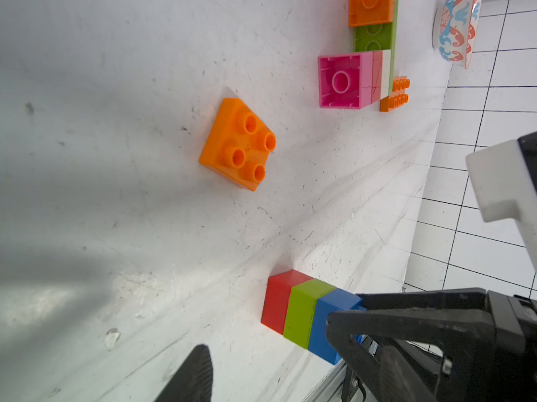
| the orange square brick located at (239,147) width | 3.1 cm |
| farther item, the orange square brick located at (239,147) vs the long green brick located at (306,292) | the long green brick |
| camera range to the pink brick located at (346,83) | 18.1 cm |
